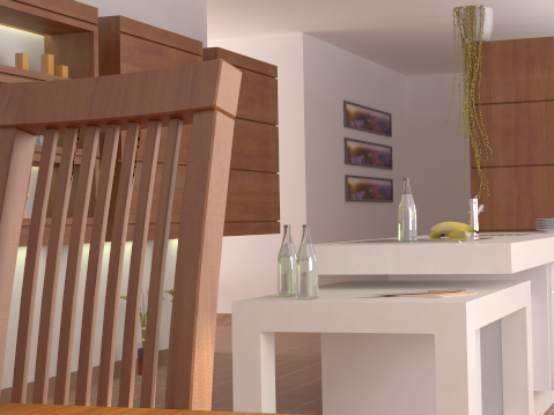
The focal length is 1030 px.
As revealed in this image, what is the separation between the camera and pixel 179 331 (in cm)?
105

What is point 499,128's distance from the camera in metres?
6.33

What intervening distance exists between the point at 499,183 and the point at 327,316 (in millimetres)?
3538

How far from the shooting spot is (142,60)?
18.9 feet

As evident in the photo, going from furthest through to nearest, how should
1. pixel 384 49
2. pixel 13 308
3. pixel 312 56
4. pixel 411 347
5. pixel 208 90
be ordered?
pixel 384 49
pixel 312 56
pixel 13 308
pixel 411 347
pixel 208 90

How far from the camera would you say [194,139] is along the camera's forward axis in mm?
1092

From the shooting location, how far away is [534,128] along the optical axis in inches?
246

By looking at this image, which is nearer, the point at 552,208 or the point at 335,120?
the point at 552,208

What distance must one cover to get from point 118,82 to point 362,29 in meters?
7.63

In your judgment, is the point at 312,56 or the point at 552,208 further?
the point at 312,56

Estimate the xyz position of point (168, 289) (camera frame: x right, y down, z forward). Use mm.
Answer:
(-681, 520, 6672)

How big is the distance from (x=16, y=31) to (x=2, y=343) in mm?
4271

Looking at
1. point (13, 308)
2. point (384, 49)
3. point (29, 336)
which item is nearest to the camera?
point (29, 336)

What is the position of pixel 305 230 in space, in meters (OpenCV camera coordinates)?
(0.09, 0.07, 3.19)

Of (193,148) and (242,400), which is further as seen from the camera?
(242,400)

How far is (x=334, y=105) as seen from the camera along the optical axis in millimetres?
9416

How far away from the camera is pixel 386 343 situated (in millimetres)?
3473

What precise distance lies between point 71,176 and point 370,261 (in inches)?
93.0

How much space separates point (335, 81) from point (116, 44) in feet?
13.6

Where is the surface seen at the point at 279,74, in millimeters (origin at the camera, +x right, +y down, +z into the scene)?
(23, -1144, 8848)

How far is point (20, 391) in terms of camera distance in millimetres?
1191

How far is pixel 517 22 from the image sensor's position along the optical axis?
8.32m

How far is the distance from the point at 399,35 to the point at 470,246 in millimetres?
5810
